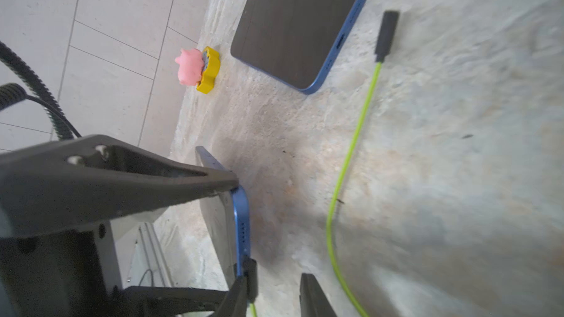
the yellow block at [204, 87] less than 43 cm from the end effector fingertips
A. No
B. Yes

B

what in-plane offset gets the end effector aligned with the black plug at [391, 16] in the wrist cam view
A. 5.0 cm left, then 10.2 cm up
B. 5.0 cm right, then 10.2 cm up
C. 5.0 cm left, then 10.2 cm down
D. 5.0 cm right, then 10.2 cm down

B

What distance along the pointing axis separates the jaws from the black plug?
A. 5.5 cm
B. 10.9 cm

A

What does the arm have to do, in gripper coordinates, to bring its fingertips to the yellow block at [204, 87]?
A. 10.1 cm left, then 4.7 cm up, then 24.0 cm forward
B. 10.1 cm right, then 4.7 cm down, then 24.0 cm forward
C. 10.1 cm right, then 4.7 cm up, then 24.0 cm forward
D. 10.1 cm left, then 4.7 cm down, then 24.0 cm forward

A

